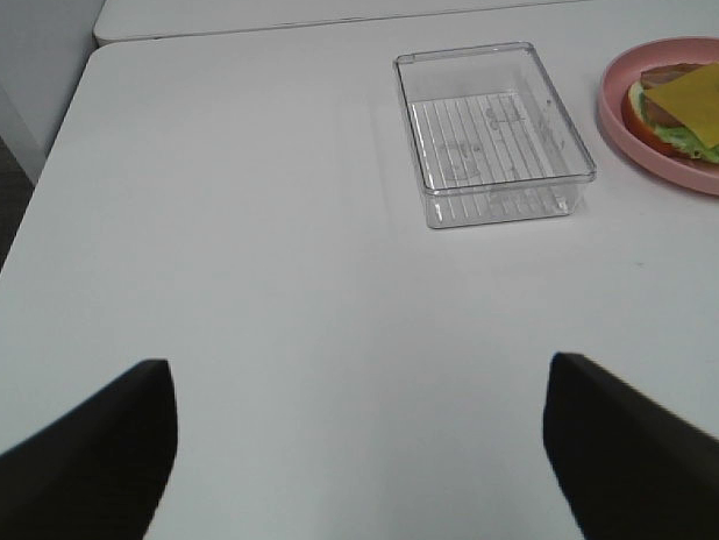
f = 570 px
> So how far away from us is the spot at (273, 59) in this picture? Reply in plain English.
Relative to the camera, the spot at (273, 59) sits at a depth of 64.0 cm.
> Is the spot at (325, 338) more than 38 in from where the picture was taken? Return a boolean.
False
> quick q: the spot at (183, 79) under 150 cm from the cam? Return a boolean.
True
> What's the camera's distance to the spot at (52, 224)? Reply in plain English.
The spot at (52, 224) lies at roughly 49.9 cm from the camera.
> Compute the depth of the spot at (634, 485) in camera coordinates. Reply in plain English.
From where the picture was taken, the spot at (634, 485) is about 9.0 cm away.
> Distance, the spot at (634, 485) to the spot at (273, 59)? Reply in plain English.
Going straight from the spot at (634, 485) to the spot at (273, 59) covers 62.8 cm.
